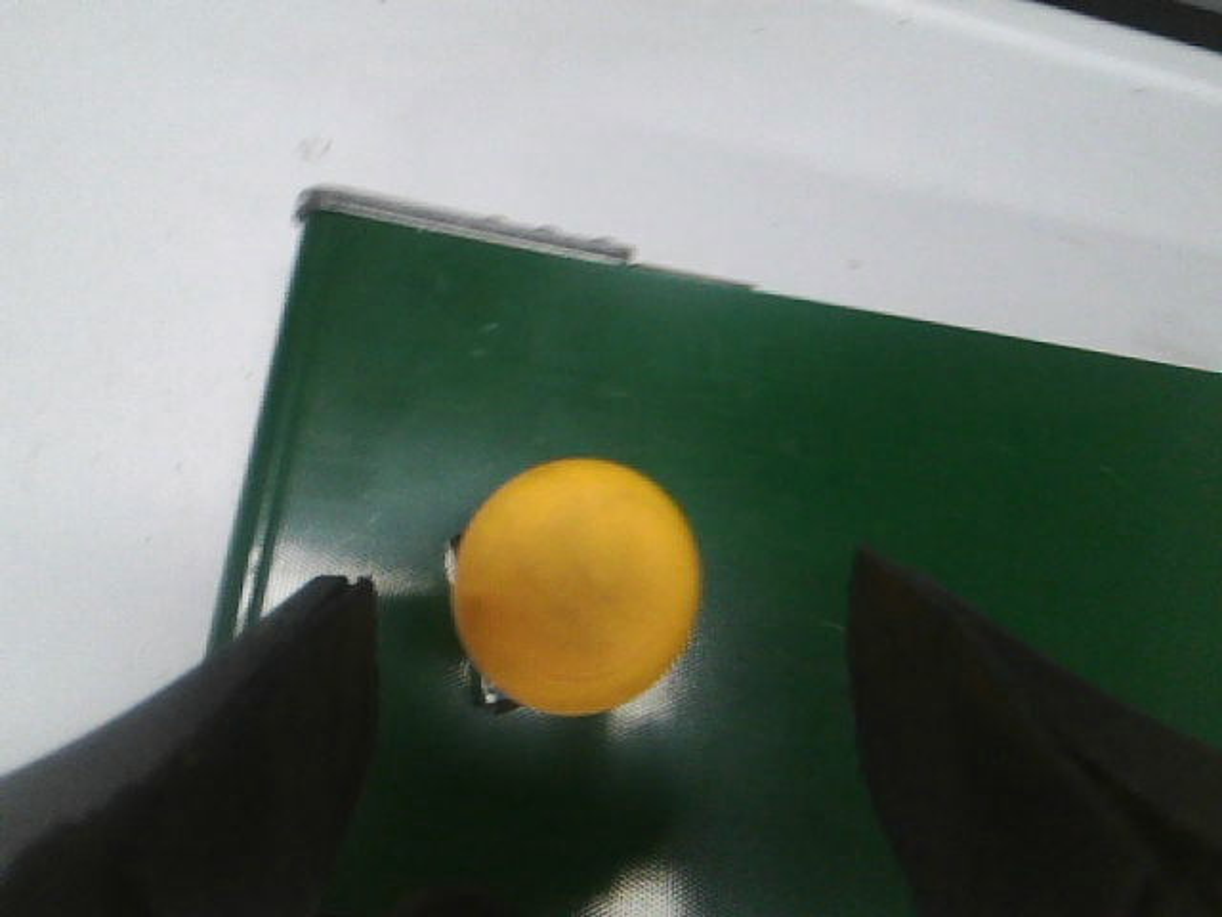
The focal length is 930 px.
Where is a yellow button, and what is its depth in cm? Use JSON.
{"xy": [579, 558], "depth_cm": 15.5}
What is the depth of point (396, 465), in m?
0.21
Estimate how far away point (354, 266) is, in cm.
21.7
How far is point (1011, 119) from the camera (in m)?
0.34
